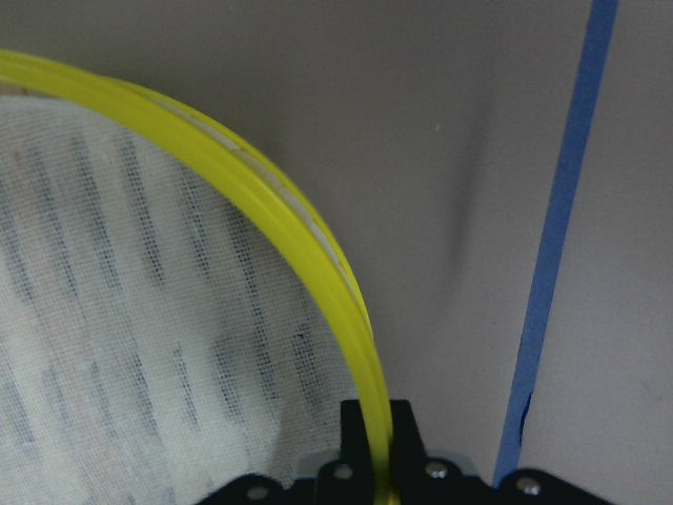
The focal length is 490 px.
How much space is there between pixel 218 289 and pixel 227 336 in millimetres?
16

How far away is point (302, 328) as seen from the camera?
16.1cm

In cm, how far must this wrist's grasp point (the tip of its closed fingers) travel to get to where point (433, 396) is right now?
5.5

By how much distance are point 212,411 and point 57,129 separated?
0.104m

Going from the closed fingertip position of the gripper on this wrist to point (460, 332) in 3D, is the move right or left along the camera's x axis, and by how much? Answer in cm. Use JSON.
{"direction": "right", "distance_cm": 3.8}

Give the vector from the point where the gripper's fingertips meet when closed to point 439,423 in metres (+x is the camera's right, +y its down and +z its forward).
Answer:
(0.031, 0.015, 0.049)

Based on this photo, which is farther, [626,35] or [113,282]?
[626,35]

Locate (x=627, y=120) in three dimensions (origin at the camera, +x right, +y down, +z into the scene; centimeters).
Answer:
(11.1, -5.0, 18.9)

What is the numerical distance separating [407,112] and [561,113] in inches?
2.35

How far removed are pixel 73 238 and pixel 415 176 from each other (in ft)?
0.404

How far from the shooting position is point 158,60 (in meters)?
0.178

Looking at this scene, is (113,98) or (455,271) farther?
(455,271)

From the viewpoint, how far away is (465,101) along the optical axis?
0.607ft

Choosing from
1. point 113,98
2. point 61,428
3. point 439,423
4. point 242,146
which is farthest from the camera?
point 439,423

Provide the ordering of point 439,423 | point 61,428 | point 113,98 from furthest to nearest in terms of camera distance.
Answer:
point 439,423, point 61,428, point 113,98

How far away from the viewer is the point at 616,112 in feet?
0.616

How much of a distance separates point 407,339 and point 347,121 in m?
0.091

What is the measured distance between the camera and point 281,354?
164 millimetres

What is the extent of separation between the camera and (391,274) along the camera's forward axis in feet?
0.645

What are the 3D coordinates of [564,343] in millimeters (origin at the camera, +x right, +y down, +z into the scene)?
(93, 40, 205)

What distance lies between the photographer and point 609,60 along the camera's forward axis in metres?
0.184

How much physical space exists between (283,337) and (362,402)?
0.046m

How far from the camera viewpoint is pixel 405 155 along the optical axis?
188 mm

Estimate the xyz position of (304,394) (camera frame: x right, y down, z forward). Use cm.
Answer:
(-1.3, 4.9, 16.5)

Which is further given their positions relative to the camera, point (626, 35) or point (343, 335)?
point (626, 35)

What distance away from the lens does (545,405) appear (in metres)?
0.210

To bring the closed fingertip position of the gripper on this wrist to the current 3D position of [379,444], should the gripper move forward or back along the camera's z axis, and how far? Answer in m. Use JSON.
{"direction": "back", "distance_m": 0.033}
